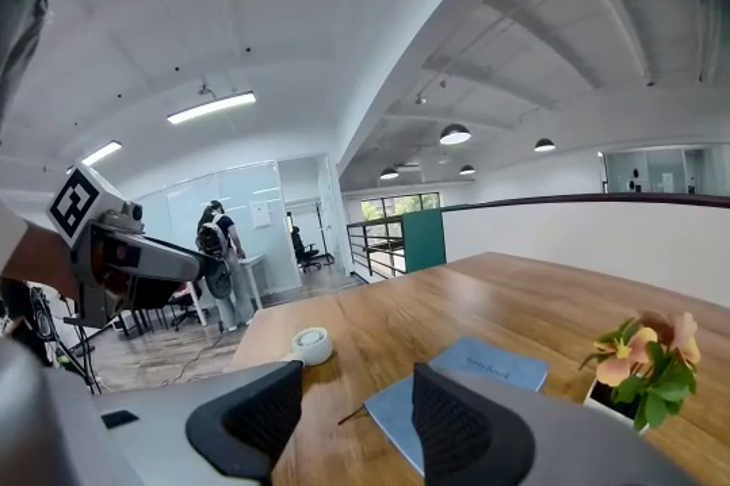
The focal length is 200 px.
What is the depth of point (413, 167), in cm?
590.6
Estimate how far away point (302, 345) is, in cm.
33.8
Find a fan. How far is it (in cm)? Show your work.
Pixel: (310, 344)
Endpoints: (291, 347), (332, 347)
Span in pixels = 332 − 291 = 41 px
Actual span ≈ 7.2 cm
Depth = focal length × actual span ÷ span in pixels = 200 × 7.2 ÷ 41 = 35.1 cm
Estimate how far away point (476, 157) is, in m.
5.88
